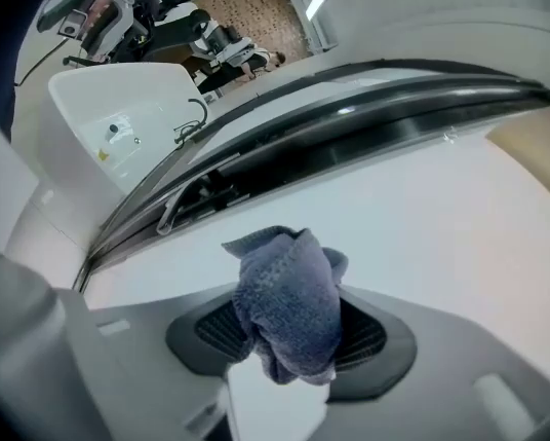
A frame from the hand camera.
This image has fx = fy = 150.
the surface at (303, 139) camera distance: 22.9 cm
the surface at (180, 97) depth from viewpoint: 118.2 cm
distance camera to the surface at (272, 96): 140.6 cm
